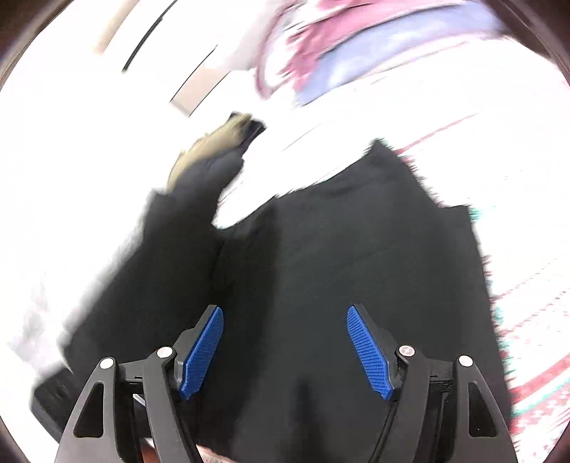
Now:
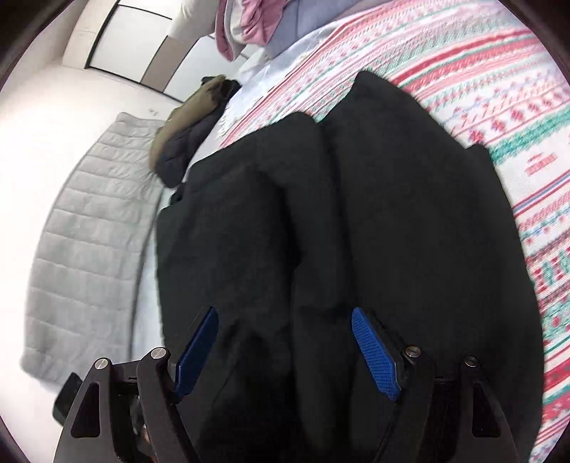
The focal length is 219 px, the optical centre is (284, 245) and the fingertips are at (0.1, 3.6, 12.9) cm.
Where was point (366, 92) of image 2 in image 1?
[375, 162]
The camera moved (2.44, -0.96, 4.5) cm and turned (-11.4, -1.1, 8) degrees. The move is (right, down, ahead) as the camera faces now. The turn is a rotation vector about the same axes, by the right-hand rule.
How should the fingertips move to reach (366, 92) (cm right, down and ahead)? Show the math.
In image 1: (375, 162)
Lens distortion: too large to triangulate
Depth ≈ 17.3 cm
Right of the camera ≈ 8.4 cm
Down from the camera ≈ -15.7 cm
From the fingertips = (right, down, depth) - fingertips = (8.4, -15.7, 17.3) - (0.1, 3.6, 12.9) = (8.3, -19.3, 4.4) cm
Is that point where the fingertips would close? no
